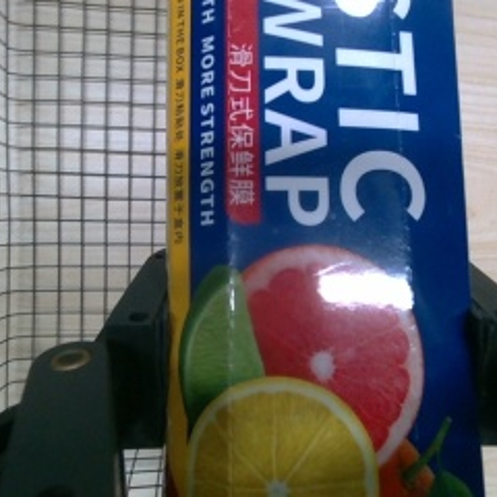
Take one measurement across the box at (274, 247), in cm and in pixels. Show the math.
Physical size ≈ 5.2 cm
Opposite edges: (170, 247), (466, 247)
Apparent size = 466 − 170 = 296 px
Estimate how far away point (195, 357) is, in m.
0.073
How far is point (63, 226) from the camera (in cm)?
24.9
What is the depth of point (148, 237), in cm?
25.5
